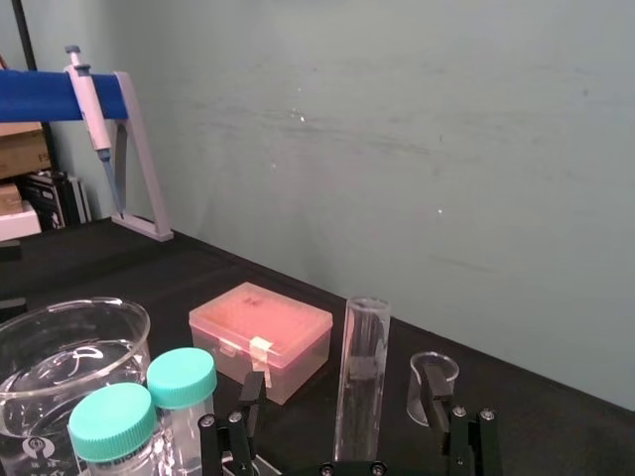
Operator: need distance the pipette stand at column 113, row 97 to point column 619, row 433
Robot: 0.761 m
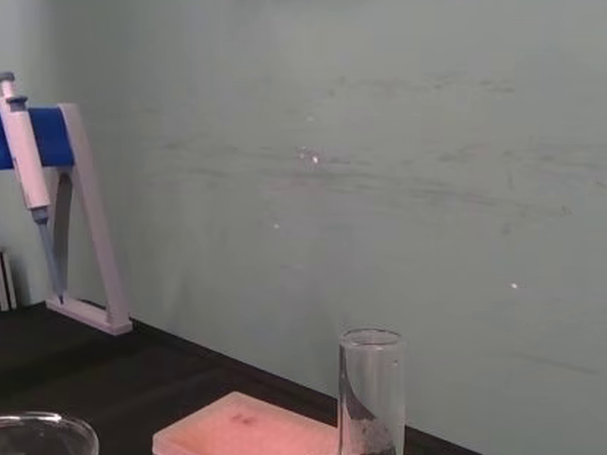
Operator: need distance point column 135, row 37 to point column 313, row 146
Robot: 0.471 m
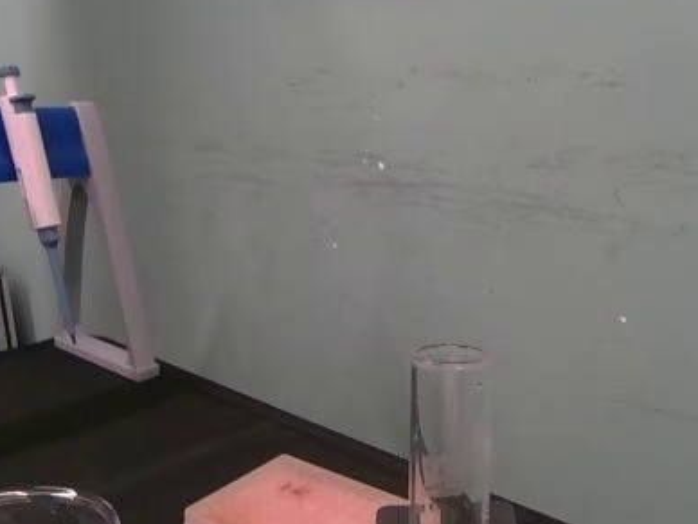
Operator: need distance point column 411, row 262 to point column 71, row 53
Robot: 0.832 m
